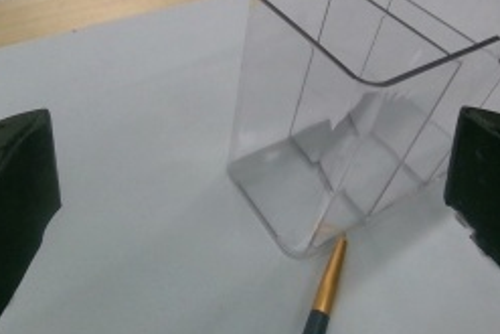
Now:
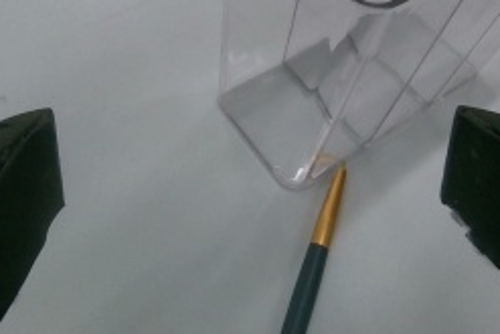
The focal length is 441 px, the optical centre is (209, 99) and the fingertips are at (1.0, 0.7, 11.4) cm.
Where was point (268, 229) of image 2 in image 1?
[270, 294]
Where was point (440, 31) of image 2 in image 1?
[430, 112]
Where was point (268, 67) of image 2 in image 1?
[275, 140]
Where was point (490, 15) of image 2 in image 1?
[476, 102]
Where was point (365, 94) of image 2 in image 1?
[363, 168]
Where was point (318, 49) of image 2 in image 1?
[321, 127]
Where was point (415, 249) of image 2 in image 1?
[415, 323]
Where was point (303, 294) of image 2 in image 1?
out of view
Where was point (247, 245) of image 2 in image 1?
[250, 309]
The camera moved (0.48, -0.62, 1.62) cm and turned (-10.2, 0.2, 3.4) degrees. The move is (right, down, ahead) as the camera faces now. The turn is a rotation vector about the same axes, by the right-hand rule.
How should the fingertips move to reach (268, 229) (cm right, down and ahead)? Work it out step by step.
Match in image 1: (270, 294)
Lens distortion: small
Corrected for the turn = (270, 294) rotated by (10.2, -0.2, -3.4) degrees = (273, 203)
Parallax in y = 203 − 229 = -26 px
Pixels from centre = 203 − 99 = 104 px
Depth = (focal length × move down − pixels from centre × move ahead) ÷ parallax = (441 × (-0.62) − 104 × 1.62) ÷ (-26) = (-273.42 − 168.48) ÷ (-26) = -441.9 ÷ (-26) = 17.0 cm
Right of the camera = (x − centre x) × depth ÷ focal length = (268 − 209) × 17.0 ÷ 441 = 2.3 cm
Down from the camera = (y − centre y) × depth ÷ focal length = (229 − 99) × 17.0 ÷ 441 = 5.0 cm
Offset = (right, down, depth) − fingertips = (2.3, 5.0, 17.0) − (1.0, 0.7, 11.4) = (1.3, 4.3, 5.6) cm
Would the fingertips close on that exact spot? no
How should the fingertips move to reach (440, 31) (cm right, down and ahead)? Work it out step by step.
Match in image 1: (430, 112)
Lens distortion: small
Corrected for the turn = (430, 112) rotated by (10.2, -0.2, -3.4) degrees = (429, 20)
Parallax in x = 429 − 440 = -11 px
Pixels from centre = 429 − 209 = 220 px
Depth = (focal length × move right − pixels from centre × move ahead) ÷ parallax = (441 × 0.48 − 220 × 1.62) ÷ (-11) = (211.68 − 356.4) ÷ (-11) = -144.72 ÷ (-11) = 13.2 cm
Right of the camera = (x − centre x) × depth ÷ focal length = (440 − 209) × 13.2 ÷ 441 = 6.9 cm
Down from the camera = (y − centre y) × depth ÷ focal length = (31 − 99) × 13.2 ÷ 441 = -2.0 cm
Offset = (right, down, depth) − fingertips = (6.9, -2.0, 13.2) − (1.0, 0.7, 11.4) = (5.9, -2.7, 1.8) cm
Would the fingertips close on that exact spot? no
